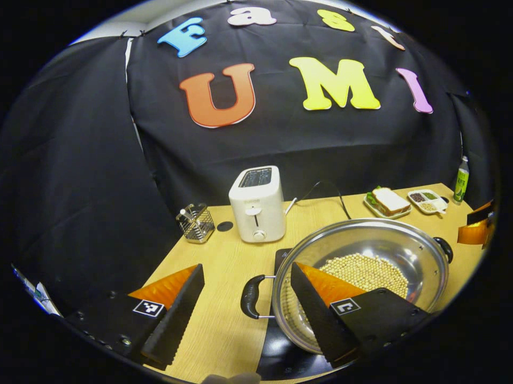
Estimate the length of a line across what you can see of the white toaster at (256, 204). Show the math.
Actual span: about 11.6 cm
Edge pixels: (232, 209), (283, 200)
Span in pixels = sqrt((283 - 232)^2 + (209 - 200)^2) = 52 px
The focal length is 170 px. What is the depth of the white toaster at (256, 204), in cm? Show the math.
Distance from the camera = focal length * actual span / span in pixels = 170 * 11.6 / 52 = 37.9 cm
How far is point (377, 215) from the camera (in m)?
0.40
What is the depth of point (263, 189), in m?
0.37
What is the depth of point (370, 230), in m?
0.25
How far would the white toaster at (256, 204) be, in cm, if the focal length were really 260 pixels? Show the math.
Distance from the camera = focal length * actual span / span in pixels = 260 * 11.6 / 52 = 58.0 cm
